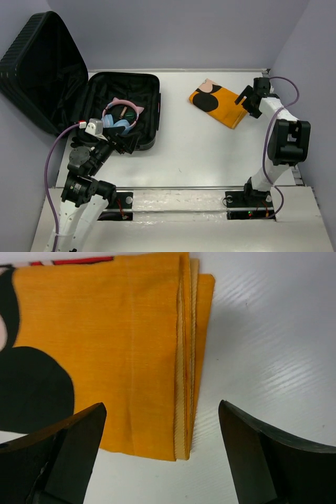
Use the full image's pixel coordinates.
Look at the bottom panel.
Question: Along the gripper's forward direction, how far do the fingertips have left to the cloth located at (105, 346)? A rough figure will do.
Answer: Roughly 8 cm.

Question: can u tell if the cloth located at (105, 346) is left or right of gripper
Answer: Left.

